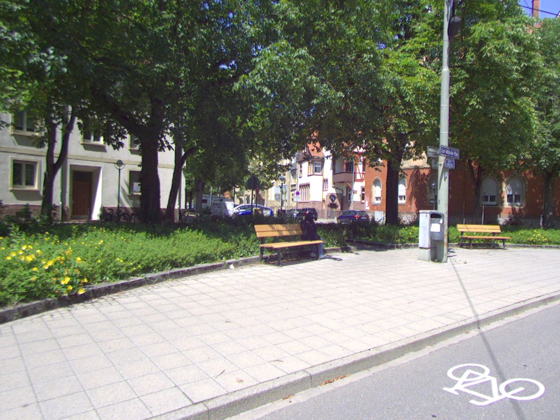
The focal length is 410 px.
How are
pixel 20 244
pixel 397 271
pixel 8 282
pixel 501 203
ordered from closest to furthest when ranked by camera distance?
1. pixel 8 282
2. pixel 20 244
3. pixel 397 271
4. pixel 501 203

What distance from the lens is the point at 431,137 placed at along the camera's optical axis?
17199 mm

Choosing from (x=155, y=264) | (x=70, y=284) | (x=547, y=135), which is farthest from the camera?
(x=547, y=135)

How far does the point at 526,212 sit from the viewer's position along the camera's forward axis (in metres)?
34.7

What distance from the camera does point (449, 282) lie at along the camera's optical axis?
7.83 m

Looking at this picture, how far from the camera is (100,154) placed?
2646 cm

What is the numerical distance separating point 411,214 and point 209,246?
3078cm

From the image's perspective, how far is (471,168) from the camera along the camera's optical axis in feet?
106

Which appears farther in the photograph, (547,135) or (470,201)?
(470,201)

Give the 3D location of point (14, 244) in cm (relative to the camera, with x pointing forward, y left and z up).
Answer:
(609, 394, -49)

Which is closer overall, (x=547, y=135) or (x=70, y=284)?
(x=70, y=284)

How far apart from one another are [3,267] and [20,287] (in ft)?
0.97

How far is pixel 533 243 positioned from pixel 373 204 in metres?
27.2

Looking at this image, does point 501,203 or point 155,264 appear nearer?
point 155,264

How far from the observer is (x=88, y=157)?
85.1ft

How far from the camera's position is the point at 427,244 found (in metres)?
10.9

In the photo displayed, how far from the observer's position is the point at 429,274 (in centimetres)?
853

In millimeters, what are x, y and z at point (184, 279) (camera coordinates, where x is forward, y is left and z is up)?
(6778, 1589, -1109)

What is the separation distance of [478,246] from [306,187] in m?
48.9

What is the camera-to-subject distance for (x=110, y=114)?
11.6 metres

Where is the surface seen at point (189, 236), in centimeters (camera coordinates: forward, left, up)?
(855, 190, -53)

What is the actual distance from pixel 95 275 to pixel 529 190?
124 ft

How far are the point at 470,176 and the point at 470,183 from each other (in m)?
0.61
